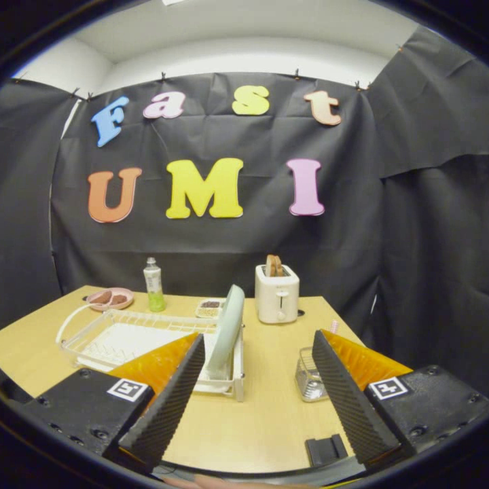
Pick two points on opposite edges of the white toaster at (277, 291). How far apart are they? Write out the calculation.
True size: about 13.2 cm
Opposite edges: (255, 291), (299, 291)
Apparent size = 299 - 255 = 44 px
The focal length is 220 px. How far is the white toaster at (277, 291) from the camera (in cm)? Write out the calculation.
Depth = focal length * true size / apparent size = 220 * 13.2 / 44 = 66.0 cm
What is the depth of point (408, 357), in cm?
62.2
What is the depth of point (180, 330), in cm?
54.0
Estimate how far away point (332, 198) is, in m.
0.97
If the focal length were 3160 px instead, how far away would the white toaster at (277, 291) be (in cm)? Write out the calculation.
Depth = focal length * true size / apparent size = 3160 * 13.2 / 44 = 948.0 cm
